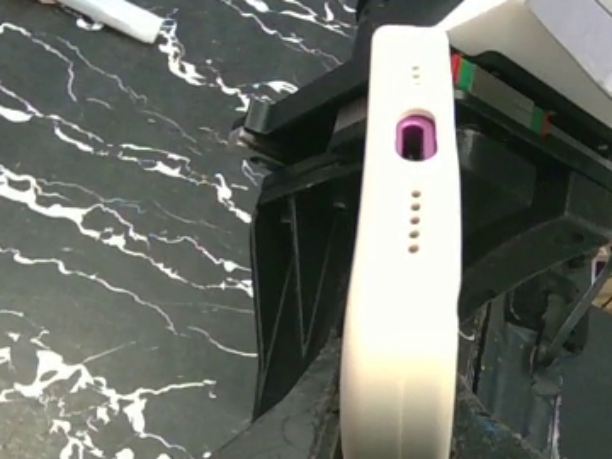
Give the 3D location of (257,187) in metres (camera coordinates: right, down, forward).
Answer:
(-0.031, -0.028, 0.520)

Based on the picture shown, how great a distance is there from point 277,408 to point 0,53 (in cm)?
47.1

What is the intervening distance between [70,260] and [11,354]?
0.065 metres

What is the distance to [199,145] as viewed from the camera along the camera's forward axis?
0.523 metres

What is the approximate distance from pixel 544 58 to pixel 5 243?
363 millimetres

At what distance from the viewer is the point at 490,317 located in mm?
523

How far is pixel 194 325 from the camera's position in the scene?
17.67 inches

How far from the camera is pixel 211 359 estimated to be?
1.446 ft

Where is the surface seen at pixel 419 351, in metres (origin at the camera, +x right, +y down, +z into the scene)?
(0.011, 0.012, 0.072)

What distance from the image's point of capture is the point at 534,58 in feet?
0.510

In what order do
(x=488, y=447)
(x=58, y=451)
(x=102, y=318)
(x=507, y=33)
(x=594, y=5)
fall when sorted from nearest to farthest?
(x=488, y=447), (x=594, y=5), (x=507, y=33), (x=58, y=451), (x=102, y=318)

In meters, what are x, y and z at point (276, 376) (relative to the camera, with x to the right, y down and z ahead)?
(-0.008, 0.045, 0.225)

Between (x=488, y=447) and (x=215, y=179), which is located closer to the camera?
(x=488, y=447)

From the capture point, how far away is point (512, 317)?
1.740 ft

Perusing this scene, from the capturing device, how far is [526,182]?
165 millimetres

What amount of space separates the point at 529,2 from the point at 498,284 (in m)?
0.082

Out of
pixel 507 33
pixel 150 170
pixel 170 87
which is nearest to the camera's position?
pixel 507 33

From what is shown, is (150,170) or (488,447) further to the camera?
(150,170)

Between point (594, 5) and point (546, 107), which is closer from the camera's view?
point (594, 5)

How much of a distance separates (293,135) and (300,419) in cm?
13.0

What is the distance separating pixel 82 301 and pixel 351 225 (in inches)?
10.47

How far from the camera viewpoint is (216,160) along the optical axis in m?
0.521

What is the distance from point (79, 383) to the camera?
0.410m
